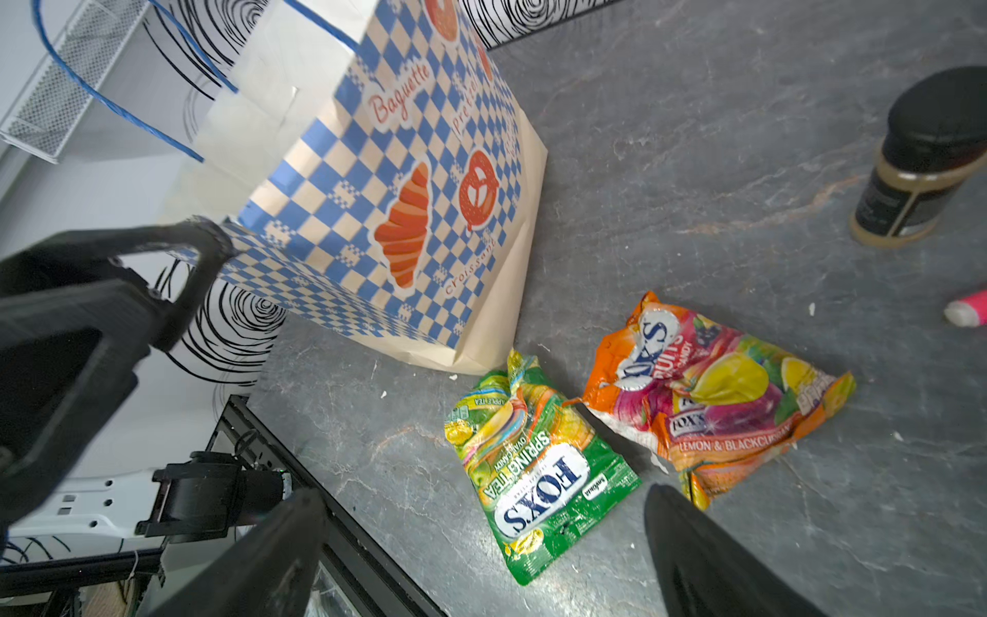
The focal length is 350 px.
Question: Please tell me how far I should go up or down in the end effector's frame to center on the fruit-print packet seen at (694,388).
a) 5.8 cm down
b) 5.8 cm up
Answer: a

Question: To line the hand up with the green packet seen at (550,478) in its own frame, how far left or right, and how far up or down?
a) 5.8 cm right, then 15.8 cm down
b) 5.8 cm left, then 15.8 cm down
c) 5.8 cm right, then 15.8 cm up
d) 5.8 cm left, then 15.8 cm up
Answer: a

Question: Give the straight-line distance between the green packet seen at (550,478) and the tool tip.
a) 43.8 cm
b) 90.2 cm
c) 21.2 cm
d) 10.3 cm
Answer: c

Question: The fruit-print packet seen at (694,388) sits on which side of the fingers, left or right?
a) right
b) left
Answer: a

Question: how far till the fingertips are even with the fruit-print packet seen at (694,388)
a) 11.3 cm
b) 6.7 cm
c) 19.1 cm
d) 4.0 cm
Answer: a

